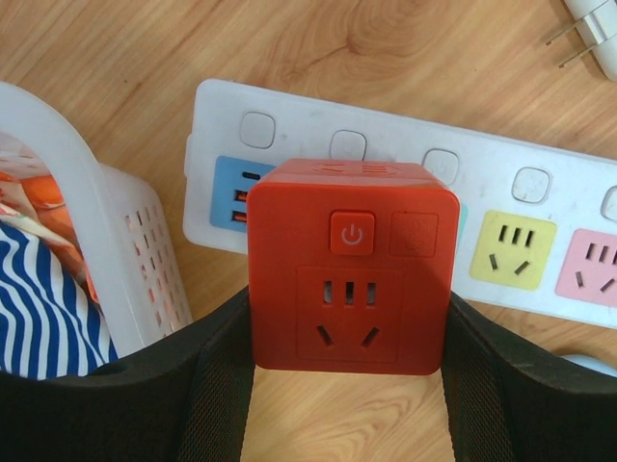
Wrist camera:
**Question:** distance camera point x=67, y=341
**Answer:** 204 mm

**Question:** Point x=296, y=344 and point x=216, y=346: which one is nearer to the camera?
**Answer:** point x=216, y=346

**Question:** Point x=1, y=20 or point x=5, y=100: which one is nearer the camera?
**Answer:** point x=5, y=100

